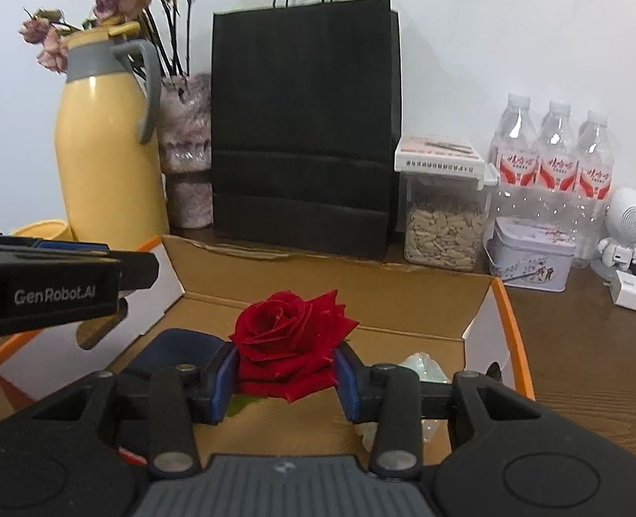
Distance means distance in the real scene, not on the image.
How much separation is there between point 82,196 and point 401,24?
1.598 ft

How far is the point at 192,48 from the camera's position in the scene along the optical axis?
0.557 m

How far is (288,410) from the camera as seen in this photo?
264 millimetres

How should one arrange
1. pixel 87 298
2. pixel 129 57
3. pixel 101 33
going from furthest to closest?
pixel 129 57 > pixel 101 33 > pixel 87 298

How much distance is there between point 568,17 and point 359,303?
0.504 metres

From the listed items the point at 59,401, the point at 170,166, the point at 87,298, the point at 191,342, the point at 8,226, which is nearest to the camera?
the point at 59,401

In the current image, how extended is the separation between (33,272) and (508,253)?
45.4cm

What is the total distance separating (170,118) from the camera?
0.491 m

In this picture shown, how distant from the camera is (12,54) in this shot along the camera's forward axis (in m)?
0.691

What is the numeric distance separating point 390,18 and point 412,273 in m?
0.284

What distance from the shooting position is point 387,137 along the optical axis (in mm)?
426

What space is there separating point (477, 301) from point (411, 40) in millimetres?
379

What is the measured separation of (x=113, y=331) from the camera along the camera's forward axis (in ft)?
0.972

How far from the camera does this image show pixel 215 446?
22.8cm

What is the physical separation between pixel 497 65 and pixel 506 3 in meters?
0.098

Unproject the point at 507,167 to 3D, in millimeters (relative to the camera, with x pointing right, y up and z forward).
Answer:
(254, 119, 452)

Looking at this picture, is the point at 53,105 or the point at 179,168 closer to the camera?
the point at 179,168

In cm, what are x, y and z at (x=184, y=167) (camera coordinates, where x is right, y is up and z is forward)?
(-19.4, 13.5, 52.5)

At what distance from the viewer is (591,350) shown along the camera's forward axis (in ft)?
1.016

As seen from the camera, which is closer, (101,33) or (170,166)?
(101,33)

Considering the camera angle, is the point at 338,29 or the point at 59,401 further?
the point at 338,29

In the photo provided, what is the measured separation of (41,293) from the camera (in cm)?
8.0

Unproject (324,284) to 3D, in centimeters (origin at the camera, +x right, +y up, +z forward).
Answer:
(0.6, -2.4, 34.7)
